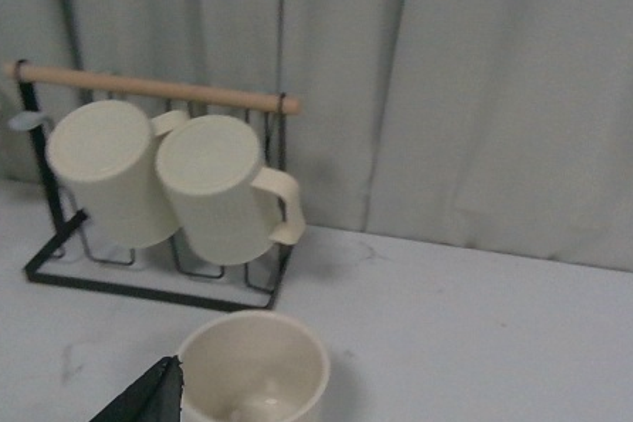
[request] Which side of the small white mug at (102,148), right or left from the camera's view, can a gripper come in from sideways with no risk of bumping the cup at (256,368)? Answer in JSON.
[reply] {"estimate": "left"}
[request] A horizontal scan of the image sees the small white mug at (102,148) before the cup at (256,368). At which edge, right or left, does the scan finish? Answer in JSON.
[reply] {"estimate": "right"}
